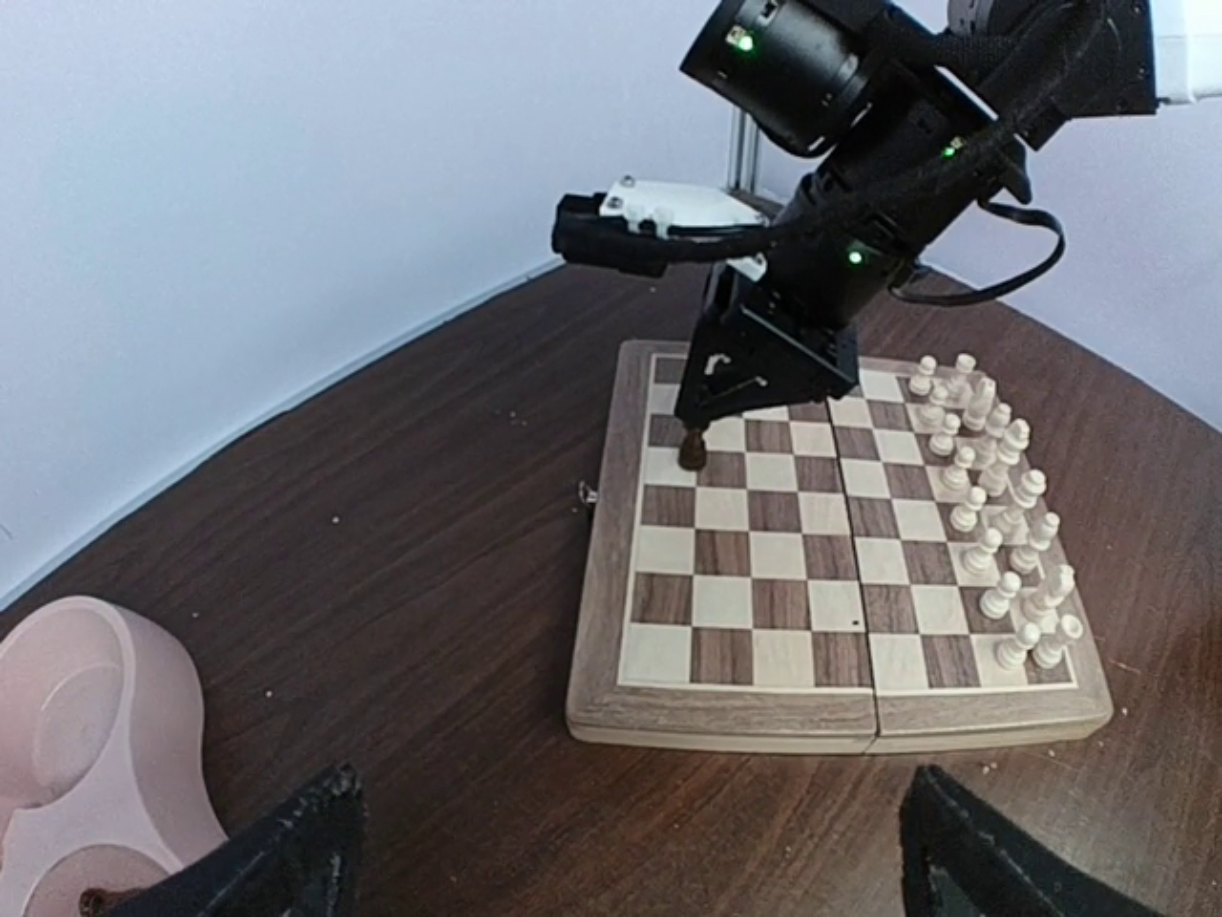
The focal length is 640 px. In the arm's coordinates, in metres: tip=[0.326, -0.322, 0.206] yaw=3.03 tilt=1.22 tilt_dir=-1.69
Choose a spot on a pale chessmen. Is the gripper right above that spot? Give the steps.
Pale chessmen: at (1051, 650)
Where the gripper would land: below the image
Error right in the image ≈ 0.214 m
Error up in the image ≈ 0.104 m
Image right, in the arm's axes = (cos(yaw), sin(yaw)) = (cos(3.03), sin(3.03)) = (-0.994, 0.111)
Image up, in the arm's axes = (-sin(yaw), cos(yaw)) = (-0.111, -0.994)
Move = error right × image right + error up × image up = 0.214 × (-0.994, 0.111) + 0.104 × (-0.111, -0.994) = (-0.224, -0.080) m
Target = tip + move = (0.326, -0.322) + (-0.224, -0.080) = (0.102, -0.402) m
Distance to move = √((-0.224)² + (-0.080)²) = 0.238 m
Lined up (within 0.02 m)? 0.238 ≥ 0.02, so no
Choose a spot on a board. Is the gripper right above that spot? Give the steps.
Board: at (783, 597)
Where the gripper would land: below the image
Error right in the image ≈ 0.075 m
Error up in the image ≈ 0.153 m
Image right, in the arm's axes = (cos(yaw), sin(yaw)) = (cos(3.03), sin(3.03)) = (-0.994, 0.111)
Image up, in the arm's axes = (-sin(yaw), cos(yaw)) = (-0.111, -0.994)
Move = error right × image right + error up × image up = 0.075 × (-0.994, 0.111) + 0.153 × (-0.111, -0.994) = (-0.092, -0.144) m
Target = tip + move = (0.326, -0.322) + (-0.092, -0.144) = (0.234, -0.466) m
Distance to move = √((-0.092)² + (-0.144)²) = 0.171 m
Lined up (within 0.02 m)? 0.171 ≥ 0.02, so no
